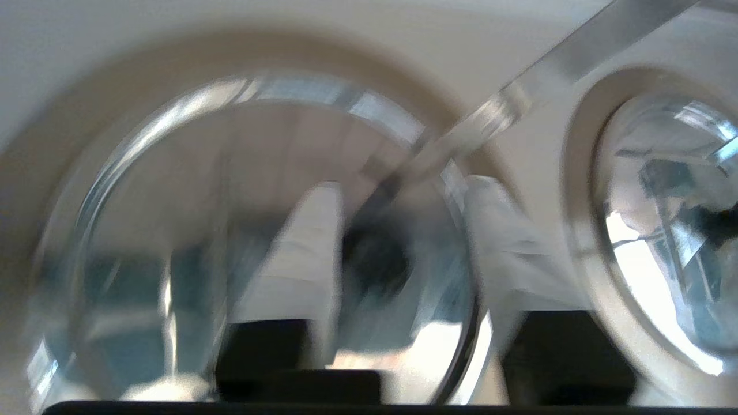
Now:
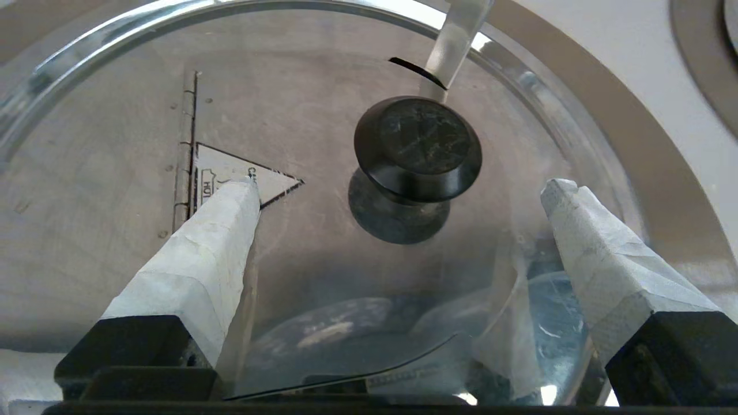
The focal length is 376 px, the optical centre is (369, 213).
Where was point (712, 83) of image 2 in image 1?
[569, 195]
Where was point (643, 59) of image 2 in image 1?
[533, 170]
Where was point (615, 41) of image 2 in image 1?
[519, 153]
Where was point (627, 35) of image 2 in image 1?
[528, 148]
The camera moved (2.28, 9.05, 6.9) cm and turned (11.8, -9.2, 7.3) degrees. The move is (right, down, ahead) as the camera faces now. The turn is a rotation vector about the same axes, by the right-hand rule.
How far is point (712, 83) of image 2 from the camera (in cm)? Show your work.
Same point in image 1: (569, 195)
Lens distortion: small
Corrected for the turn = (569, 195) rotated by (-11.8, 9.2, -7.3) degrees = (656, 243)
Disparity in y = 243 − 83 = 160 px
Pixels from centre = 243 − 213 = 30 px
Depth = (focal length × move down − pixels from centre × move ahead) / disparity = (376 × 9.05 − 30 × 6.9) / 160 = (3402.8 − 207) / 160 = 3195.8 / 160 = 20.0 cm
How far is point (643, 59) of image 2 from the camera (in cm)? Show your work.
Same point in image 1: (533, 170)
Lens distortion: small
Corrected for the turn = (533, 170) rotated by (-11.8, 9.2, -7.3) degrees = (607, 221)
Disparity in y = 221 − 59 = 162 px
Pixels from centre = 221 − 213 = 8 px
Depth = (focal length × move down − pixels from centre × move ahead) / disparity = (376 × 9.05 − 8 × 6.9) / 162 = (3402.8 − 55.2) / 162 = 3347.6 / 162 = 20.7 cm
